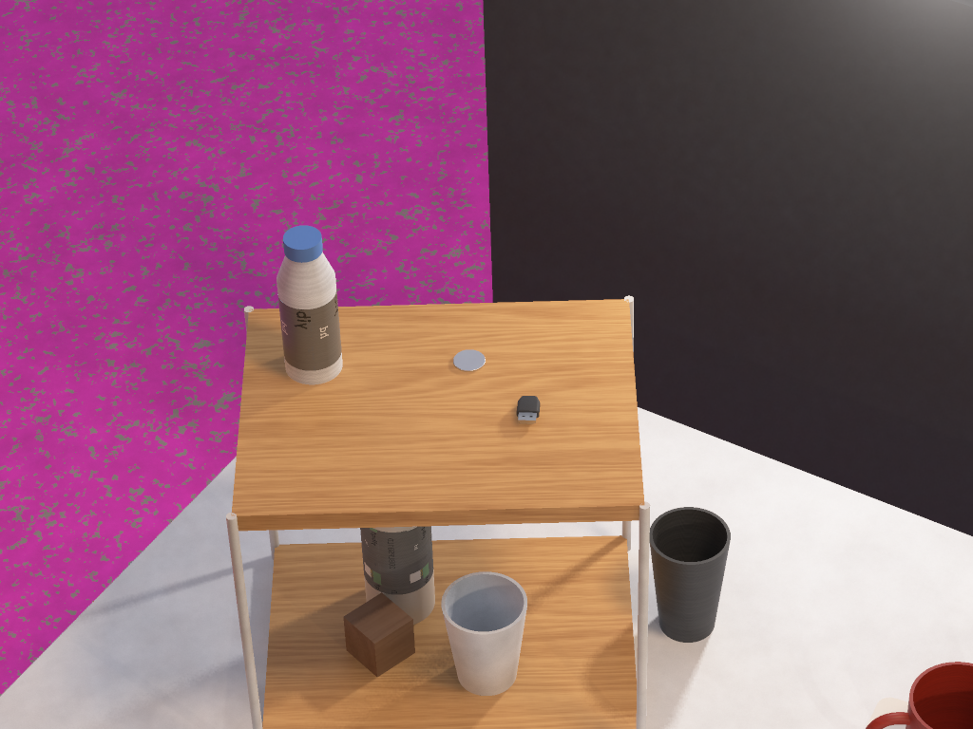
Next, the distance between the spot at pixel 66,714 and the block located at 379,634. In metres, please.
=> 0.27 metres
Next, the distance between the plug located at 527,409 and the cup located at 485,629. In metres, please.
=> 0.26 metres
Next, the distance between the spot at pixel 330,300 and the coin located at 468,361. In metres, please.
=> 0.13 metres
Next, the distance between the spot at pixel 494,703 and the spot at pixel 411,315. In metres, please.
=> 0.33 metres
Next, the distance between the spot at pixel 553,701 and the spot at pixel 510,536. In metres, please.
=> 0.22 metres
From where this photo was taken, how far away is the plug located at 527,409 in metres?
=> Roughly 2.14 metres.
